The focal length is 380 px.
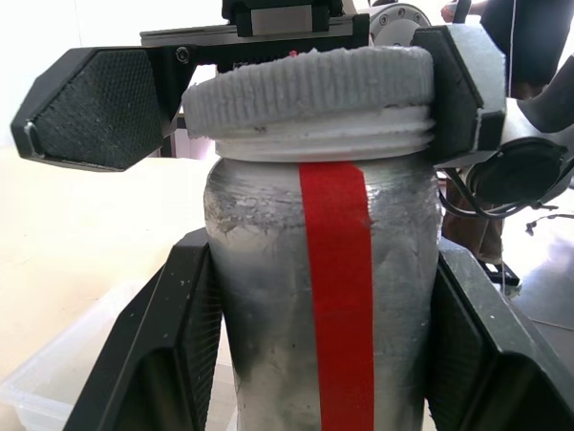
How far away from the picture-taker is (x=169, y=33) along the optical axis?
11.4 centimetres

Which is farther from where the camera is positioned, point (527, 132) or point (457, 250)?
point (527, 132)

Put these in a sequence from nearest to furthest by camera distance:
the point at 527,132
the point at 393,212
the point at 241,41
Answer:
the point at 393,212
the point at 241,41
the point at 527,132

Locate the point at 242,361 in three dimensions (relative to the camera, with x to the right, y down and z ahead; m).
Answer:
(-0.009, 0.030, 0.078)

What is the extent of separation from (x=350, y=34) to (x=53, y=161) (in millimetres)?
88

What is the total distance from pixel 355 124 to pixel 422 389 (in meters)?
0.054

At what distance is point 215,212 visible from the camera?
0.229 feet

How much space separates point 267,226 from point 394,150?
0.95 inches

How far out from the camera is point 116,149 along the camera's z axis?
0.077 m

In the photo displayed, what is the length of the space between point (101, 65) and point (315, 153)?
1.79 inches

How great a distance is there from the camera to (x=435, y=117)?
6.5 cm

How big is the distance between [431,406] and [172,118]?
99 mm

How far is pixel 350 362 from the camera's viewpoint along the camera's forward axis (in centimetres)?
6.6

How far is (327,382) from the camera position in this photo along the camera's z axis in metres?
0.067

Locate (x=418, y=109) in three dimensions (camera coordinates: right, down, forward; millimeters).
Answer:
(22, -18, 62)

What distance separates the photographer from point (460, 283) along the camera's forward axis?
2.63 inches

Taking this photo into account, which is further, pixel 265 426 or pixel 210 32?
pixel 210 32

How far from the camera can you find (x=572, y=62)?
0.942 feet

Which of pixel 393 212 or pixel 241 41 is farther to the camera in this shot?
pixel 241 41

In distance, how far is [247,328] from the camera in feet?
0.236

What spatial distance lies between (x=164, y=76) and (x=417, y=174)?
0.267 feet

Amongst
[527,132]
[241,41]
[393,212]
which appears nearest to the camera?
[393,212]

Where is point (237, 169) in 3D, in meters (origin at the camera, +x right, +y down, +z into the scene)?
(-0.009, -0.008, 0.067)
